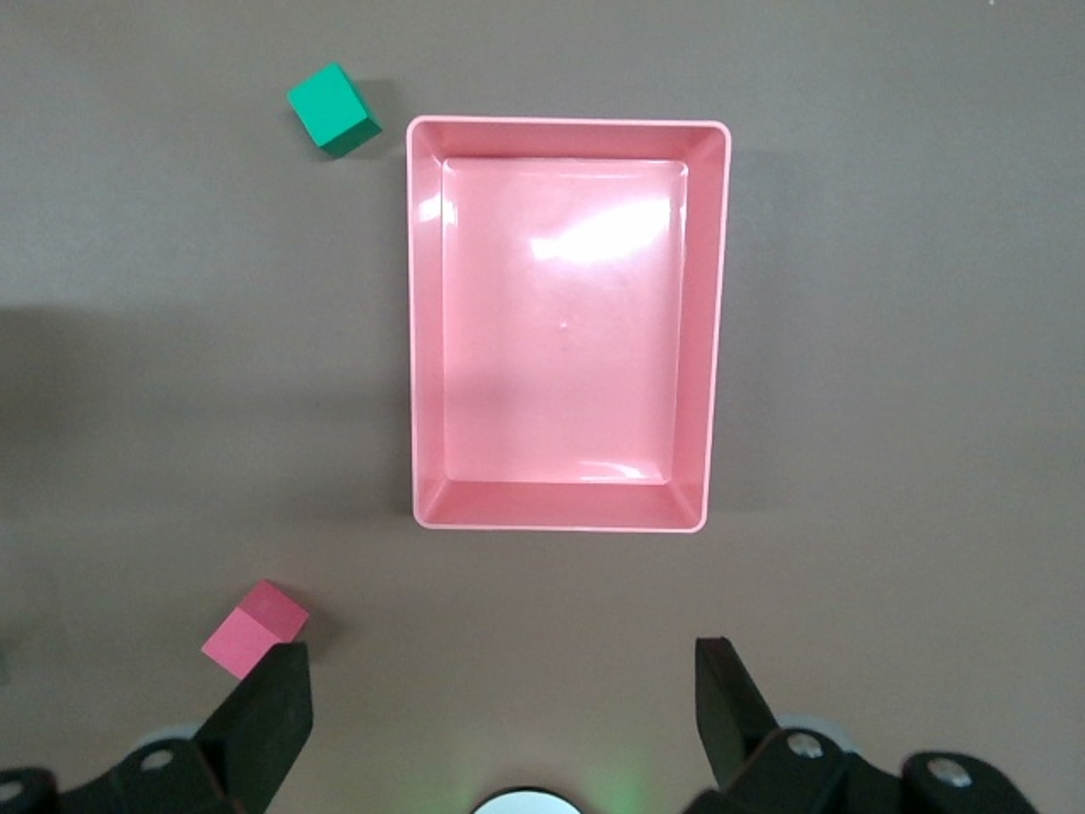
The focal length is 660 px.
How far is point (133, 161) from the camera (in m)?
0.58
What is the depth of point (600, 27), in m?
0.56
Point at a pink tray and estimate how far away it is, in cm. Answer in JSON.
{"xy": [567, 236], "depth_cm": 59.0}
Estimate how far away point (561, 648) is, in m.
0.67
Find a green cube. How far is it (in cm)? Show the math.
Position in the image: (329, 105)
Opposite edges: (307, 128), (360, 95)
Span in pixels = √((360 − 307)² + (128 − 95)²) = 62 px
Actual span ≈ 5.1 cm
Depth = focal length × actual span ÷ span in pixels = 660 × 5.1 ÷ 62 = 54.3 cm
